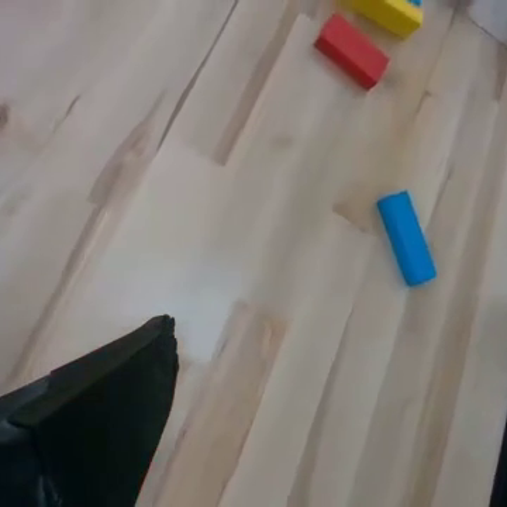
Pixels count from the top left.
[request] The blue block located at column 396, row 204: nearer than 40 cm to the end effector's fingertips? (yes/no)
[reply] yes
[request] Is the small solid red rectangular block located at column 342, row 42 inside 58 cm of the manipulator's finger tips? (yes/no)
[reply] yes
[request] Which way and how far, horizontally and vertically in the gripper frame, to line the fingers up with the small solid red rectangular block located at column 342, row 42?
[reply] right by 1.2 cm; up by 9.3 cm
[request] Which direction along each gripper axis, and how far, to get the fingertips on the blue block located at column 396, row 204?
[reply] right by 5.6 cm; down by 3.0 cm; forward by 26.6 cm
